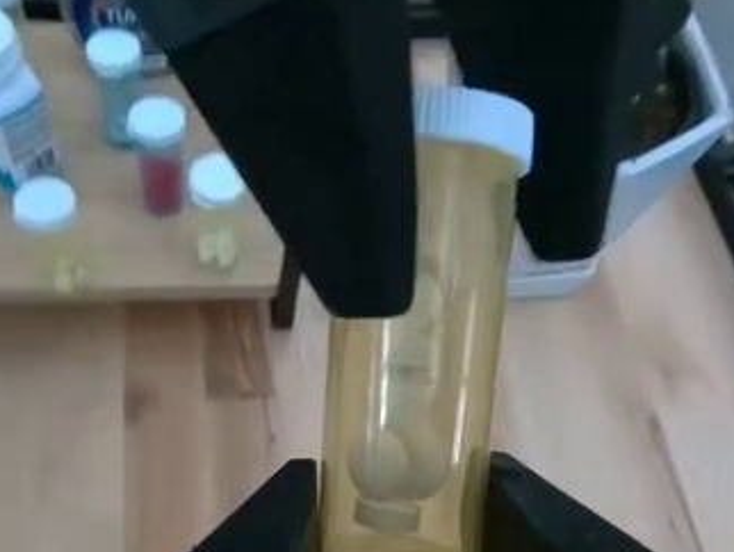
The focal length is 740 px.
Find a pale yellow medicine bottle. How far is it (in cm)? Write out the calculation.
Location: (411, 361)
Edge pixels: (331, 329), (498, 351)
Size in pixels = sqrt((498 - 331)**2 + (351 - 329)**2) = 168 px
Physical size ~ 2.2 cm
Depth = focal length * physical size / size in pixels = 740 * 2.2 / 168 = 9.7 cm
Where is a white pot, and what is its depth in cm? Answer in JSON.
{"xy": [650, 174], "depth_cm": 34.9}
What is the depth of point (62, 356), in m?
0.405
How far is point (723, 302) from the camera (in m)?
0.479
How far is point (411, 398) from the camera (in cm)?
9.3
